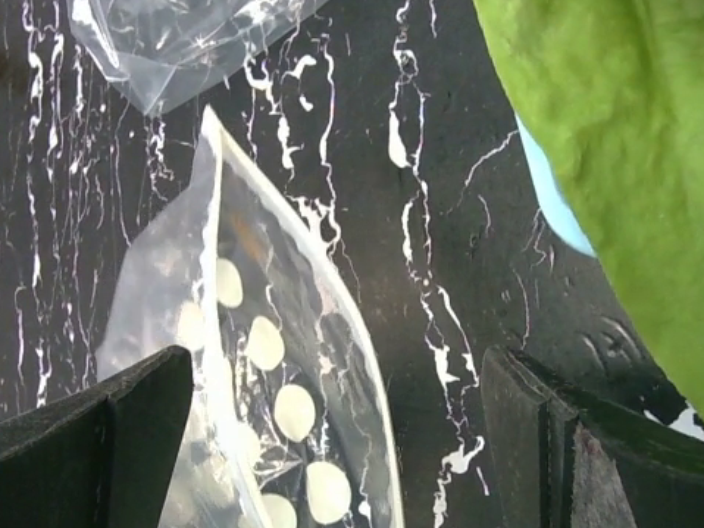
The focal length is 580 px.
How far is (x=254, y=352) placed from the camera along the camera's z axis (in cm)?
30.7

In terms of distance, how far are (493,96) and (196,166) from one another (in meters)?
0.19

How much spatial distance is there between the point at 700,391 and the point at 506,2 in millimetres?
87

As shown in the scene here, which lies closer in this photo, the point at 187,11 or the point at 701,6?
the point at 701,6

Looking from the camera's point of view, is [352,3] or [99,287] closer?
[352,3]

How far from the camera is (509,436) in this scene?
12.5cm

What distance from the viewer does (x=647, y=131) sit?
0.11 metres

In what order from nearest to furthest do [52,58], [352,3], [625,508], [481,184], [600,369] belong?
[625,508] → [600,369] → [481,184] → [352,3] → [52,58]

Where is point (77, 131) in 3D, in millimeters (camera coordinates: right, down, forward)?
(-213, -102, 456)

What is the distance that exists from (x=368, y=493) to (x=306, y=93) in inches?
7.80

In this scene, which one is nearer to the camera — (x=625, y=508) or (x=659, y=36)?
(x=625, y=508)

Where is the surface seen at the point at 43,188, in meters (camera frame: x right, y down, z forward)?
(-0.257, -0.062, 0.488)

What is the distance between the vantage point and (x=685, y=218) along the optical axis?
0.11 metres

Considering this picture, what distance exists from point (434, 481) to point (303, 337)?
9.6 centimetres

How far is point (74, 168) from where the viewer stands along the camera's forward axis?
0.46 meters

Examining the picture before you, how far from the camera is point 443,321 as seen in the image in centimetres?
24.0

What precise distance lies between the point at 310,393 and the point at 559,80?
208 mm

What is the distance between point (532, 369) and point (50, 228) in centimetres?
45.9

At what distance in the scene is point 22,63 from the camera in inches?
20.85

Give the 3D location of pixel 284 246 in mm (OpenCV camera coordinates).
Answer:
(-34, -9, 299)

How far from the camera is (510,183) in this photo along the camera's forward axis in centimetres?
22.5

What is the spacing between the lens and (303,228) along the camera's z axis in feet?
0.96

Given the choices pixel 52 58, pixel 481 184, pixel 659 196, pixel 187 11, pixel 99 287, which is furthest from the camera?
pixel 52 58
